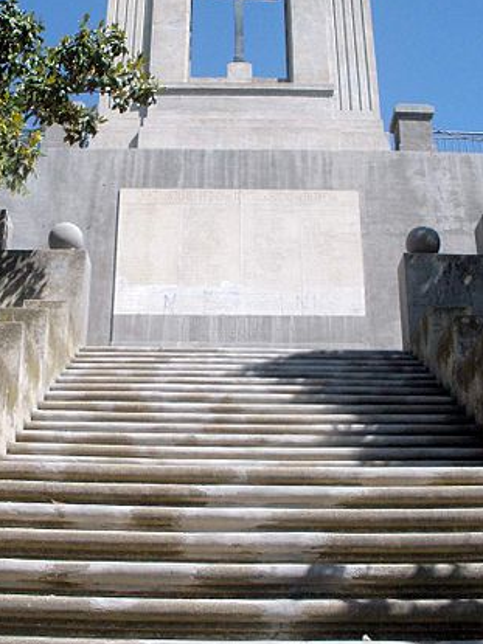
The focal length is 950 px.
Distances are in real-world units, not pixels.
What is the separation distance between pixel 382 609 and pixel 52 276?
21.5 feet

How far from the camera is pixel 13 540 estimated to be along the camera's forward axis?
4.85 metres

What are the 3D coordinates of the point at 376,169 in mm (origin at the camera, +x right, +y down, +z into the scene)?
(1838, -2073, 12962)

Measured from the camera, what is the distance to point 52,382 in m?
8.33

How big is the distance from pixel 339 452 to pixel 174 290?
5675 mm

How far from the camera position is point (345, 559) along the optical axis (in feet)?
15.8

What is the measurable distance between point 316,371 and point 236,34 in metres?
9.79

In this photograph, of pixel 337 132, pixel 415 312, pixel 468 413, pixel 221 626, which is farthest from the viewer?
pixel 337 132

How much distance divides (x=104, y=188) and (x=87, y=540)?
331 inches

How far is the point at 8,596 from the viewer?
436 centimetres

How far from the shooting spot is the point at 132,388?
8103 mm

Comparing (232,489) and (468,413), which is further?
(468,413)

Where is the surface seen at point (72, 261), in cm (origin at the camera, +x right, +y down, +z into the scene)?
(-181, -65, 1010)

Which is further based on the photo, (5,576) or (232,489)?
(232,489)

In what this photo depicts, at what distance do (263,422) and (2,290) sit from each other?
391 centimetres

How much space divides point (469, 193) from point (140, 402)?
7039mm

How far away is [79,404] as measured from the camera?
7.76 metres

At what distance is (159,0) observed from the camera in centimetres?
1632

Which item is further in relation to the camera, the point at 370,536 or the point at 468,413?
the point at 468,413

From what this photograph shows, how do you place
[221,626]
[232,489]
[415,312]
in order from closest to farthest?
[221,626] → [232,489] → [415,312]

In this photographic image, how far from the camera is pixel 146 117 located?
15.0m

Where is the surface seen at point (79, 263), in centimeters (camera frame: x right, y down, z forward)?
(-173, -63, 1012)

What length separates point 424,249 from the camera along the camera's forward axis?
1071 centimetres
